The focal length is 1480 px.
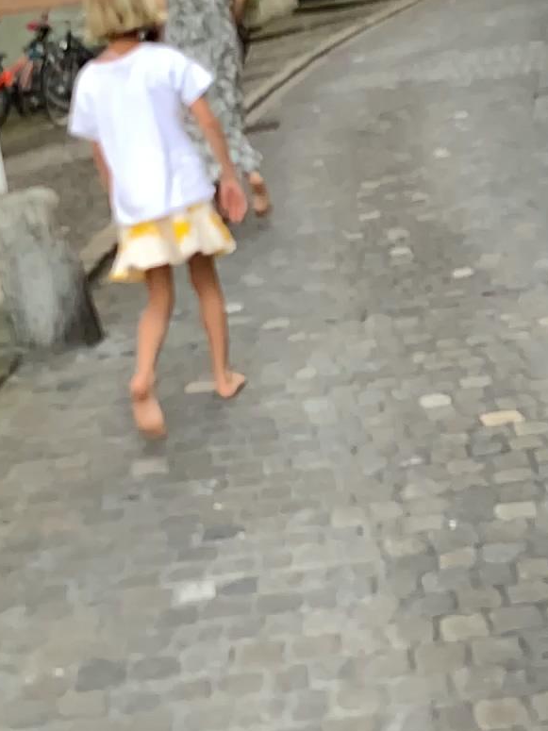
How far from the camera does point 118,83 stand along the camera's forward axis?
4147mm

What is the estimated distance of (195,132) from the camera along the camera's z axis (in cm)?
417

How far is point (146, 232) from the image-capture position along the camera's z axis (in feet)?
13.7

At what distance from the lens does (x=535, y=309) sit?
4.72 m

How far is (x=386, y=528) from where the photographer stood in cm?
336

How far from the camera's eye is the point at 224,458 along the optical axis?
3.90 m

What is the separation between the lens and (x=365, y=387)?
14.0ft

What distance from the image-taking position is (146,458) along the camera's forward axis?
3961 millimetres

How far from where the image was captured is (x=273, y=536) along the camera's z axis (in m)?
3.40
